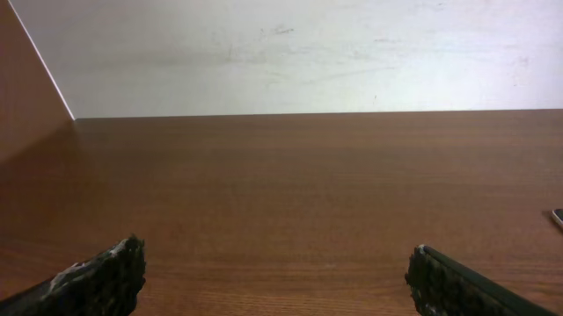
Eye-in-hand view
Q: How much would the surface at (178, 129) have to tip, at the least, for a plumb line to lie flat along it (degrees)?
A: ~90 degrees
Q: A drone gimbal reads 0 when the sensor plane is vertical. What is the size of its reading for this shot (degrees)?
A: ~32 degrees
